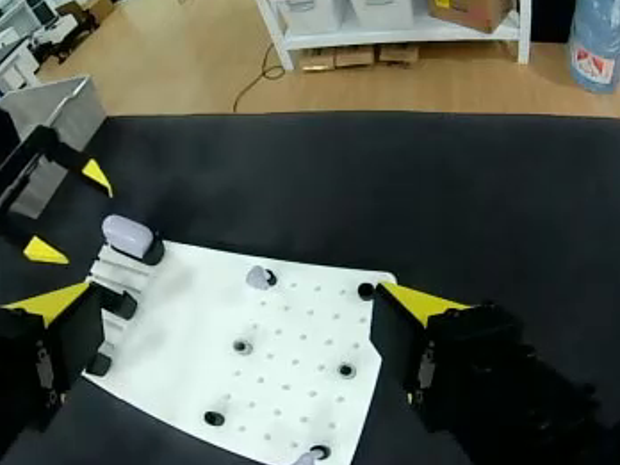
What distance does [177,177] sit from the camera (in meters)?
0.408

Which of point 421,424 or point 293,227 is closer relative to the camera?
point 421,424

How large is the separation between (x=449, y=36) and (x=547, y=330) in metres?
1.474

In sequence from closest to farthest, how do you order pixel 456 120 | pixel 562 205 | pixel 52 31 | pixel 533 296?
pixel 533 296, pixel 562 205, pixel 456 120, pixel 52 31

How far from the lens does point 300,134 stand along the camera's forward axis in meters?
0.391

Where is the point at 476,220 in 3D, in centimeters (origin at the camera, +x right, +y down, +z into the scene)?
(13.7, -0.5, 28.9)

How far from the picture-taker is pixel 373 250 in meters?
0.303

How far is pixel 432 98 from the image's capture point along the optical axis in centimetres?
138.8

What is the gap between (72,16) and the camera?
2.687m

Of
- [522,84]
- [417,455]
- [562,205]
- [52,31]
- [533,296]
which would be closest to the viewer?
[417,455]

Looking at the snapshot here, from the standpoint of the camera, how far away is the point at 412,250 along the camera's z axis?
29.3 cm

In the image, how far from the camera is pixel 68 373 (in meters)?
0.076

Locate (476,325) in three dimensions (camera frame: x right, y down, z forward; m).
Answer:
(0.038, 0.022, 0.078)

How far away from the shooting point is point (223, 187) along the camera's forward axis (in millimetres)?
380

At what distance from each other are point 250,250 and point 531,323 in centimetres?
24.2

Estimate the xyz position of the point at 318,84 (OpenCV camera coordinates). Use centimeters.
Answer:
(4.7, -66.2, 161.2)

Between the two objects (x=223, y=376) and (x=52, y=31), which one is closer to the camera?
(x=223, y=376)

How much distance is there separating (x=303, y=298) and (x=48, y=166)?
415 mm

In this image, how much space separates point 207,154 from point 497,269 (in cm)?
32.6

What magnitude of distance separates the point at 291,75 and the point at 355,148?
1.498 meters

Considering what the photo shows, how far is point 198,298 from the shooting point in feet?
1.016

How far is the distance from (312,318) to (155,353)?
13.4cm
